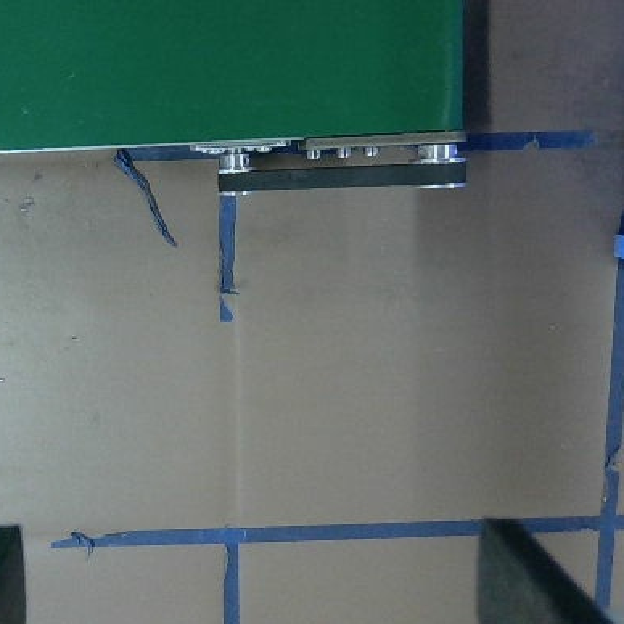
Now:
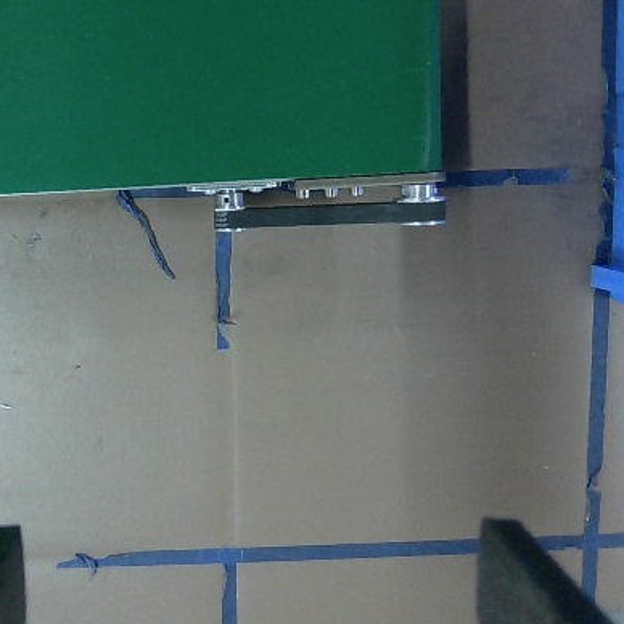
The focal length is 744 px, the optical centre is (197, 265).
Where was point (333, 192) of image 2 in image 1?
[346, 152]
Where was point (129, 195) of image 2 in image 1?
[128, 157]
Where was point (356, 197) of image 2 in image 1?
[370, 157]
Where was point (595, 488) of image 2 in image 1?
[614, 467]
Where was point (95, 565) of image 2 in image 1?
[92, 545]
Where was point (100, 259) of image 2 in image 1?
[97, 225]
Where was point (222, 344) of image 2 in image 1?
[225, 316]
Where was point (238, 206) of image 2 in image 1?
[244, 168]
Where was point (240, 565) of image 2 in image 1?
[242, 545]
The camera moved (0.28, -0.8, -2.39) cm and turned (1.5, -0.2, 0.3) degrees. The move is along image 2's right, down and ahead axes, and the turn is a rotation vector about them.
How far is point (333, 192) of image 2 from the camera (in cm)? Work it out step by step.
Match in image 1: (346, 152)
Lens distortion: small
Corrected for the turn = (346, 152) rotated by (-1.5, 0.2, -0.3) degrees = (348, 171)
Parallax in y = 171 − 192 = -21 px
Pixels from centre = 171 − 265 = -94 px
Depth = (focal length × move down − pixels from centre × move ahead) ÷ parallax = (744 × (-0.8) − (-94) × (-2.39)) ÷ (-21) = (-595.2 − 224.66) ÷ (-21) = -819.86 ÷ (-21) = 39.0 cm
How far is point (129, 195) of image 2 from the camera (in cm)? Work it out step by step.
Match in image 1: (128, 157)
Lens distortion: small
Corrected for the turn = (128, 157) rotated by (-1.5, 0.2, -0.3) degrees = (130, 177)
Parallax in y = 177 − 195 = -18 px
Pixels from centre = 177 − 265 = -88 px
Depth = (focal length × move down − pixels from centre × move ahead) ÷ parallax = (744 × (-0.8) − (-88) × (-2.39)) ÷ (-18) = (-595.2 − 210.32) ÷ (-18) = -805.52 ÷ (-18) = 44.8 cm
